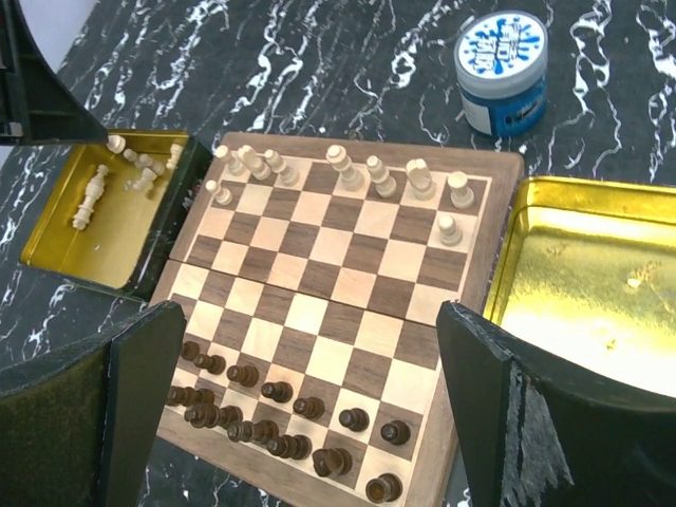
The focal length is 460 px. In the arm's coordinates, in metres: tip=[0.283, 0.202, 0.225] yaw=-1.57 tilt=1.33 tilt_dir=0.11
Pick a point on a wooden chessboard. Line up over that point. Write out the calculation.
Wooden chessboard: at (313, 274)
Spot straight below the gripper: (427, 391)
Error right in the image ≈ -0.083 m
Error up in the image ≈ 0.096 m
Image right, in the arm's axes = (cos(yaw), sin(yaw)) = (cos(-1.57), sin(-1.57)) = (0.001, -1.000)
Image up, in the arm's axes = (-sin(yaw), cos(yaw)) = (1.000, 0.001)
Move = error right * image right + error up * image up = -0.083 * (0.001, -1.000) + 0.096 * (1.000, 0.001) = (0.096, 0.083) m
Goal = tip + move = (0.283, 0.202) + (0.096, 0.083) = (0.379, 0.285) m
Distance to move = sqrt(0.096^2 + 0.083^2) = 0.127 m
Lined up before moving (within 0.02 m)? 0.127 >= 0.02, so no
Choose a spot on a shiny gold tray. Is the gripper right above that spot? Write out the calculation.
Shiny gold tray: at (634, 280)
Spot straight below the gripper: (427, 391)
Error right in the image ≈ 0.139 m
Error up in the image ≈ 0.064 m
Image right, in the arm's axes = (cos(yaw), sin(yaw)) = (cos(-1.57), sin(-1.57)) = (0.001, -1.000)
Image up, in the arm's axes = (-sin(yaw), cos(yaw)) = (1.000, 0.001)
Move = error right * image right + error up * image up = 0.139 * (0.001, -1.000) + 0.064 * (1.000, 0.001) = (0.064, -0.139) m
Goal = tip + move = (0.283, 0.202) + (0.064, -0.139) = (0.347, 0.063) m
Distance to move = sqrt(0.064^2 + (-0.139)^2) = 0.153 m
Lined up (within 0.02 m)? 0.153 >= 0.02, so no
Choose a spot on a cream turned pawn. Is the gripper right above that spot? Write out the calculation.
Cream turned pawn: at (338, 158)
Spot straight below the gripper: (427, 391)
Error right in the image ≈ -0.041 m
Error up in the image ≈ 0.167 m
Image right, in the arm's axes = (cos(yaw), sin(yaw)) = (cos(-1.57), sin(-1.57)) = (0.001, -1.000)
Image up, in the arm's axes = (-sin(yaw), cos(yaw)) = (1.000, 0.001)
Move = error right * image right + error up * image up = -0.041 * (0.001, -1.000) + 0.167 * (1.000, 0.001) = (0.167, 0.041) m
Goal = tip + move = (0.283, 0.202) + (0.167, 0.041) = (0.450, 0.243) m
Distance to move = sqrt(0.167^2 + 0.041^2) = 0.172 m
Lined up (within 0.02 m)? 0.172 >= 0.02, so no
